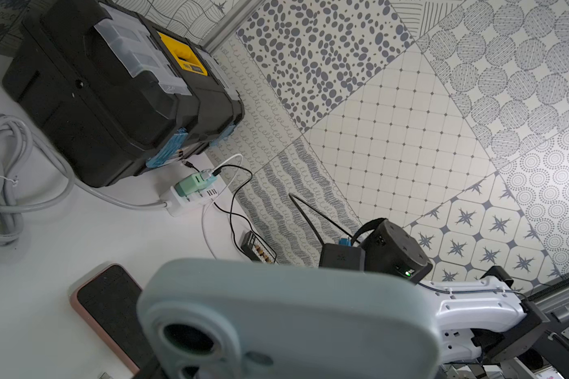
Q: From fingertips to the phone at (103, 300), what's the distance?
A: 0.313 metres
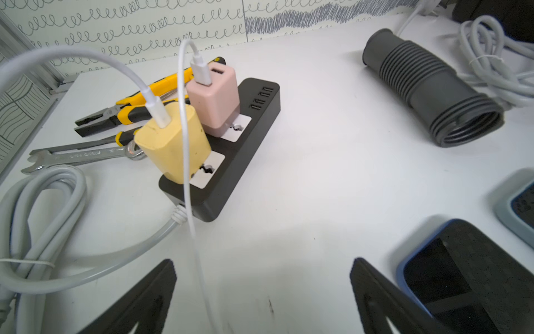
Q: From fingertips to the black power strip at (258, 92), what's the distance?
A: 0.166 metres
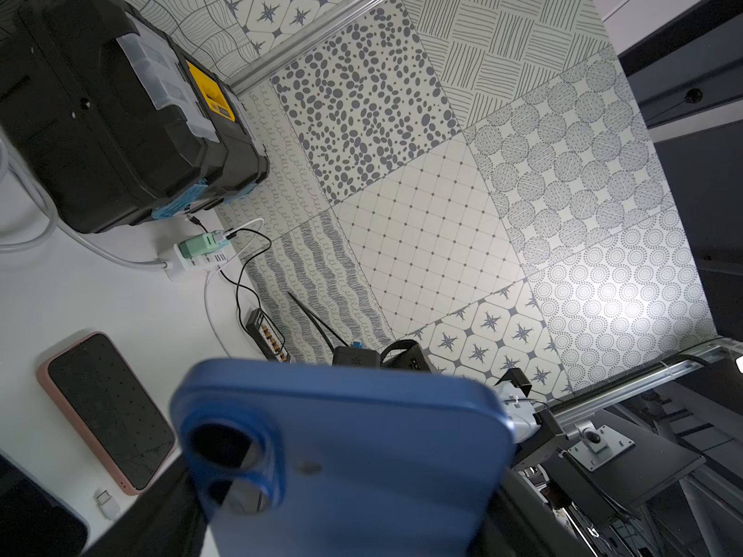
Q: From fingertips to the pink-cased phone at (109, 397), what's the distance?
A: 0.308 metres
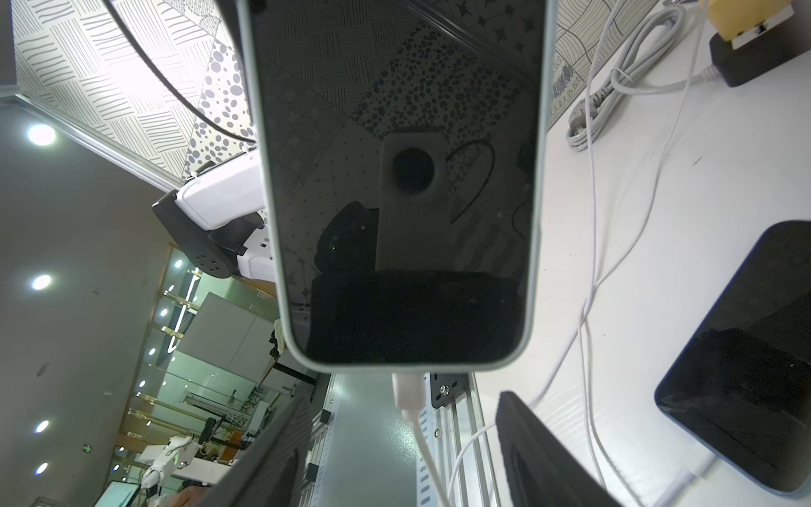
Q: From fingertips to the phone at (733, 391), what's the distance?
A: 0.223 metres
